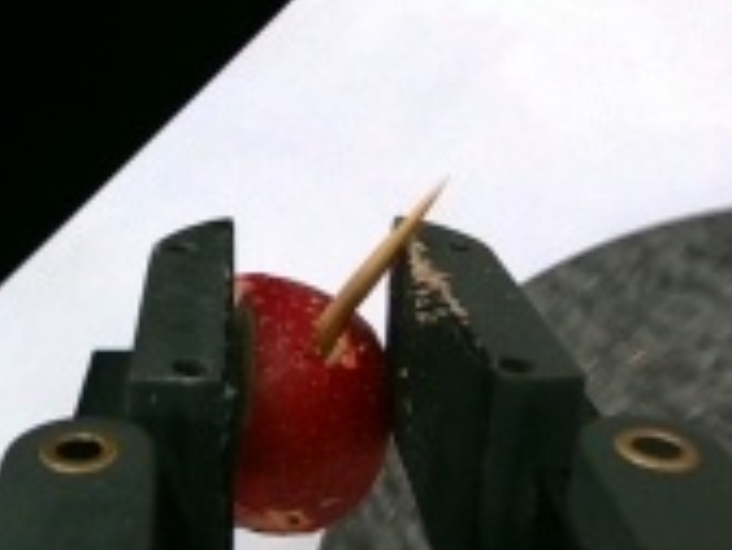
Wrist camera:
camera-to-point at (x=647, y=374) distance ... 26.3 cm
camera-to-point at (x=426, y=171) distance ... 39.4 cm
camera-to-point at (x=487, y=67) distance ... 42.4 cm
